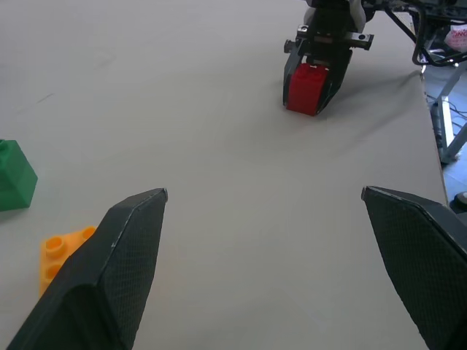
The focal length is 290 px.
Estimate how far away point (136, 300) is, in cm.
6.9
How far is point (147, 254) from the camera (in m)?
0.08
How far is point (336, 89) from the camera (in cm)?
28.2
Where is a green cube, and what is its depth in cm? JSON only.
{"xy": [18, 178], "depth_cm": 19.0}
